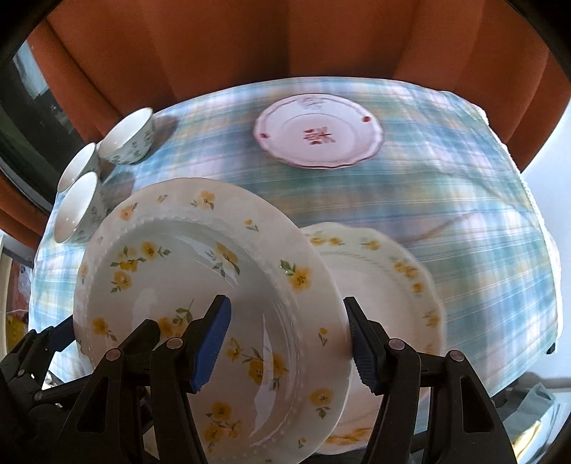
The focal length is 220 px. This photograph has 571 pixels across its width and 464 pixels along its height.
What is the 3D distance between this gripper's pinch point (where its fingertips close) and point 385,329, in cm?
11.4

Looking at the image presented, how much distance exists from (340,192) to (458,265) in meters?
0.172

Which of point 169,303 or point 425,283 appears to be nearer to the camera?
point 169,303

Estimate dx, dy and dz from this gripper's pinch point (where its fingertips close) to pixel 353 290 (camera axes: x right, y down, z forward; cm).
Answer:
(6.5, 0.7, 6.9)

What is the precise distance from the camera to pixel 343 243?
0.657 ft

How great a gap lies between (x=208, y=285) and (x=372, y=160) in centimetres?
26.0

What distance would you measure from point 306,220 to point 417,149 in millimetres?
220

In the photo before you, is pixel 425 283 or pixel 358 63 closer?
pixel 425 283

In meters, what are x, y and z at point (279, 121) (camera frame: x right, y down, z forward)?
(-0.007, -0.183, 0.291)

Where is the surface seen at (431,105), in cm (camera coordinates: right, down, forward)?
(31.3, -29.7, 31.9)

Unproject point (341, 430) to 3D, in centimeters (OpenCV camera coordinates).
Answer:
(5.2, 17.0, 14.2)

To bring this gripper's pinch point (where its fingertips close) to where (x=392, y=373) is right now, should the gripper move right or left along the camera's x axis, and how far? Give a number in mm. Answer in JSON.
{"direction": "right", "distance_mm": 37}

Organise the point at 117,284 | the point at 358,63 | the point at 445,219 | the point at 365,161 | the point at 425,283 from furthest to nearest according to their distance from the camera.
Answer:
the point at 358,63 > the point at 365,161 > the point at 445,219 > the point at 425,283 > the point at 117,284

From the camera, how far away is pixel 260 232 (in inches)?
3.94

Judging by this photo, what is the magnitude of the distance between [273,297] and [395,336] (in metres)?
0.144

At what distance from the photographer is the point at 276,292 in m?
0.096

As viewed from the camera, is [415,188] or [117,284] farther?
[415,188]

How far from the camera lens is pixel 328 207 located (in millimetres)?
245

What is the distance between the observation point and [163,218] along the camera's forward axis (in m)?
0.109

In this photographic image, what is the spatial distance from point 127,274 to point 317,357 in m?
0.129

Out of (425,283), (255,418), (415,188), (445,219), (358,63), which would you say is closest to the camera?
(255,418)

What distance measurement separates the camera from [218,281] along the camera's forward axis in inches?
4.78

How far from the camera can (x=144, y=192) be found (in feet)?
0.368

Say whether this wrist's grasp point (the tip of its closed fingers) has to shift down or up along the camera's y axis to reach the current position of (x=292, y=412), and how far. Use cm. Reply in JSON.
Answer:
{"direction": "down", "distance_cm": 4.3}

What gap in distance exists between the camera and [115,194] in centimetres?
29.9

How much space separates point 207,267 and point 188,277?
16 mm

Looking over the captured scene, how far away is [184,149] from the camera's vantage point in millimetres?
315
